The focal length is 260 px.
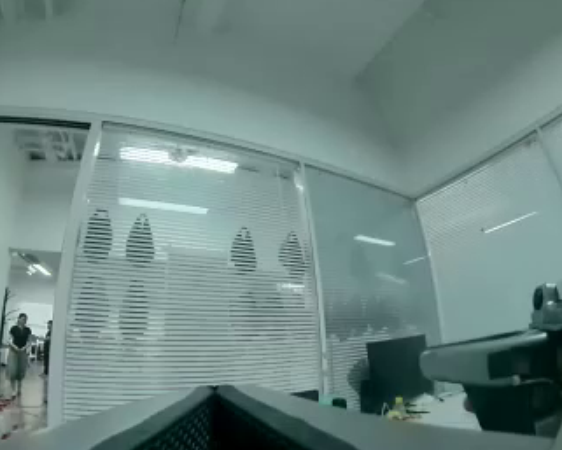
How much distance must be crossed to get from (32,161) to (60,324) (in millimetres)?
2933

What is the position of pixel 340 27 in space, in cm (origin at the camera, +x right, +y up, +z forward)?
(60.5, 174.8, 217.8)

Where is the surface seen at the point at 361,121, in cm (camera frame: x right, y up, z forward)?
(74.6, 93.1, 241.9)

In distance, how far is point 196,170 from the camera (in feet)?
4.467

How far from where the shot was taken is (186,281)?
113.0 cm

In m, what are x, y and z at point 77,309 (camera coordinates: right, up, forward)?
(-0.802, -0.330, 0.816)

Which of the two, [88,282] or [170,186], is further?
[170,186]

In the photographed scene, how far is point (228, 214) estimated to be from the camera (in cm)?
137.6

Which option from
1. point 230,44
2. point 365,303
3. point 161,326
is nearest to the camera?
point 161,326

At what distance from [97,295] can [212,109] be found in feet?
4.085

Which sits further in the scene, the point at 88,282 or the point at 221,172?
the point at 221,172

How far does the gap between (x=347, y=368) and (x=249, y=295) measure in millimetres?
702

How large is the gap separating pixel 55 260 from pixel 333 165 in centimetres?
293.1

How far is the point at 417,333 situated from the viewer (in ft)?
5.883

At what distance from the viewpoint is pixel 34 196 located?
221.1 cm

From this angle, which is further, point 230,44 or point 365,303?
point 230,44

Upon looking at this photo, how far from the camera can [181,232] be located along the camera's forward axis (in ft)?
3.952

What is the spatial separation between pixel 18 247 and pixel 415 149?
4.081 metres

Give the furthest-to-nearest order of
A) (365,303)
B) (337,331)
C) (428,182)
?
1. (428,182)
2. (365,303)
3. (337,331)

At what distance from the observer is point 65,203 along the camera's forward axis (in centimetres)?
238.3

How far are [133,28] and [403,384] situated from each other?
9.438 ft

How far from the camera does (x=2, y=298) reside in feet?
5.548

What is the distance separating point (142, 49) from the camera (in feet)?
4.789
